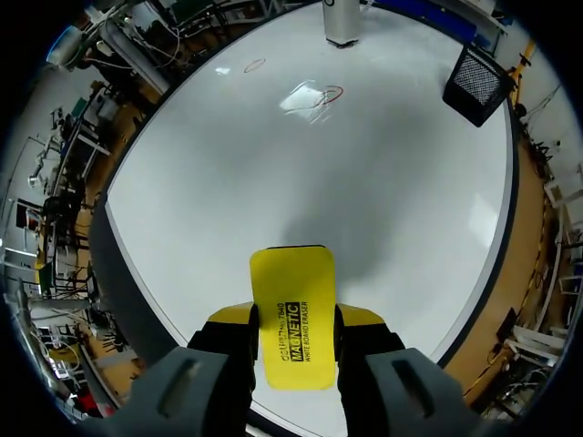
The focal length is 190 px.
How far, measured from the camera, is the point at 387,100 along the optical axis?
0.181m

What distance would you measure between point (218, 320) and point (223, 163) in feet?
0.569

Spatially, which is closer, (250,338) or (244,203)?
(250,338)

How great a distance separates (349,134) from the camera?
7.09 inches

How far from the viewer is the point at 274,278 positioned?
0.099 metres

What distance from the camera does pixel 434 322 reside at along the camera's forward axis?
5.18 inches

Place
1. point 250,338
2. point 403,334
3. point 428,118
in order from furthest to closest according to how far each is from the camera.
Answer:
point 428,118
point 403,334
point 250,338

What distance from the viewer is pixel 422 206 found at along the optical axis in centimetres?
15.4

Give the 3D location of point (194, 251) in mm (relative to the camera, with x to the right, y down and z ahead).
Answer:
(-111, 31, 187)

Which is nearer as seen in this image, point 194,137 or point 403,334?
point 403,334

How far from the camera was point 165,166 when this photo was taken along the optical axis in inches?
8.75

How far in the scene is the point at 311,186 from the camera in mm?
177

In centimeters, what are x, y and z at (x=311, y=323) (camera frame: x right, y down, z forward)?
(0.8, 5.4, 9.3)

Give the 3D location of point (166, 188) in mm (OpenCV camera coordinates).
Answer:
(-175, -47, 213)

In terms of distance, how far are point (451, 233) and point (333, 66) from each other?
26.4 centimetres

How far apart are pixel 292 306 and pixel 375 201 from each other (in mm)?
119

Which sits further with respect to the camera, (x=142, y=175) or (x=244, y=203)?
(x=142, y=175)

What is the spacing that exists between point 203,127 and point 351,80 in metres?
0.210

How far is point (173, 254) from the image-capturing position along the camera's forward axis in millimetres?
192

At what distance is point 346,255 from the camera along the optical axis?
160mm

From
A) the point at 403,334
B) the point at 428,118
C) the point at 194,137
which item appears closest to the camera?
the point at 403,334

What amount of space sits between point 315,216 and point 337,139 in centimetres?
8.4

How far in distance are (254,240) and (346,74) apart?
0.809ft
